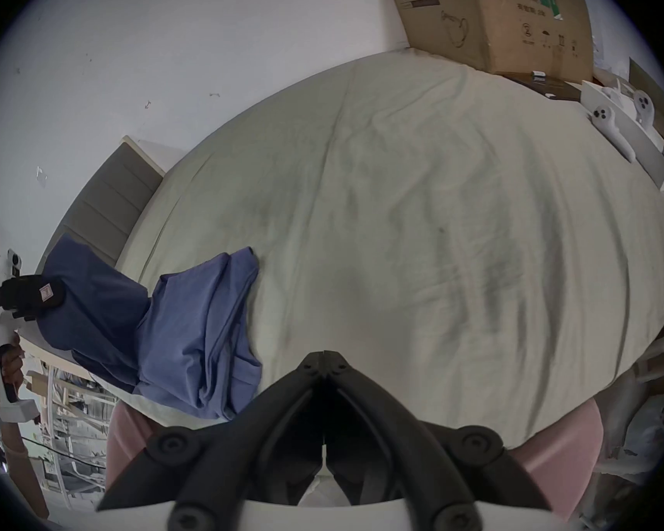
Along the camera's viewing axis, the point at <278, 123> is 0.472 meters out.
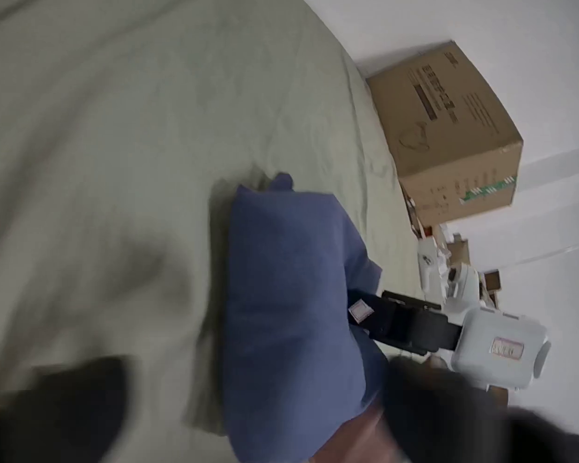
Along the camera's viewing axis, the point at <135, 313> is 0.113 meters out.
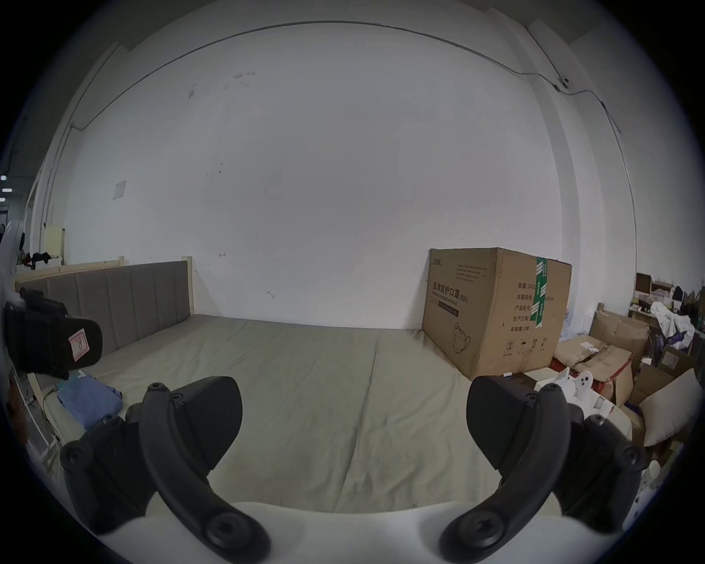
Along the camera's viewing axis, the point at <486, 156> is 1.047 meters out.
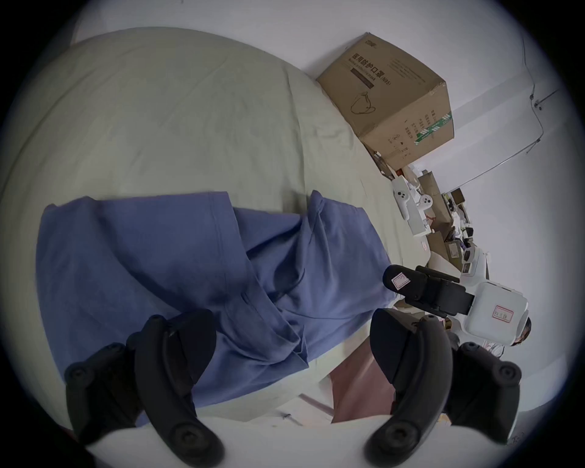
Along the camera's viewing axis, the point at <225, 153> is 0.180 meters out.
